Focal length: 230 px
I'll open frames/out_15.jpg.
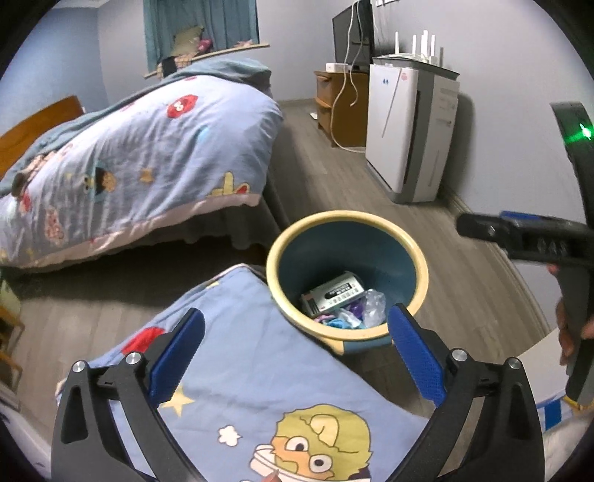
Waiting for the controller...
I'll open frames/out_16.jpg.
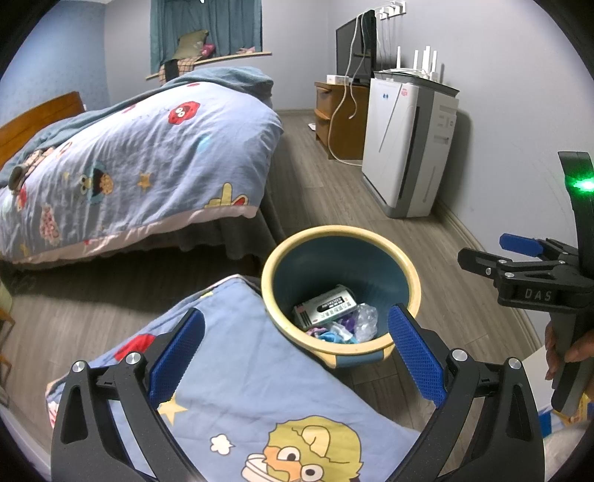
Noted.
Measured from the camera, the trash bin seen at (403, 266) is 37.5 cm away.
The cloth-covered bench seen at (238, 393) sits 24.6 cm from the camera.
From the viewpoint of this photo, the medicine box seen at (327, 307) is 48.9 cm away.
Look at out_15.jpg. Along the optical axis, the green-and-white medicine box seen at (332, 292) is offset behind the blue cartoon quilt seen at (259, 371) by 22.8 cm.
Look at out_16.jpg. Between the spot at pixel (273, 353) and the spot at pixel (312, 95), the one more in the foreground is the spot at pixel (273, 353).
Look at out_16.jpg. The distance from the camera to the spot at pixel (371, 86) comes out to 82.0 cm.
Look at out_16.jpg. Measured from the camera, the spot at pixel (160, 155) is 39.7 cm away.
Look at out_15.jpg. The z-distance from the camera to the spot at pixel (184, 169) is 39.2 cm.
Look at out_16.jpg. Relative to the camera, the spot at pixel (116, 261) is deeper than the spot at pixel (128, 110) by 27.9 cm.
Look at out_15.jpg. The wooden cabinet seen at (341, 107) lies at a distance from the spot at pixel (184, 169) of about 111.6 cm.
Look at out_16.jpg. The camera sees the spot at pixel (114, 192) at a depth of 42.9 cm.
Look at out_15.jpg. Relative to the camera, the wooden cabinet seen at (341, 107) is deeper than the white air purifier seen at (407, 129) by 47.5 cm.
